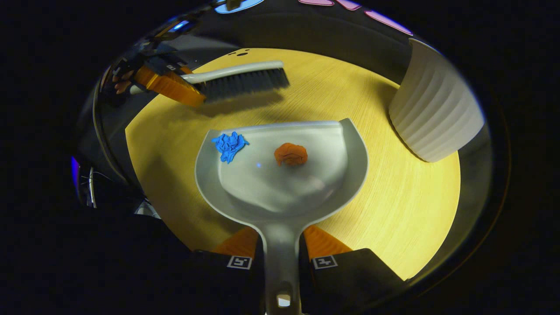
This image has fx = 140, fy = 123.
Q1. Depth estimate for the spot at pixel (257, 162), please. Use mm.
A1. 185

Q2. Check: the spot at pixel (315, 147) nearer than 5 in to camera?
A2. no

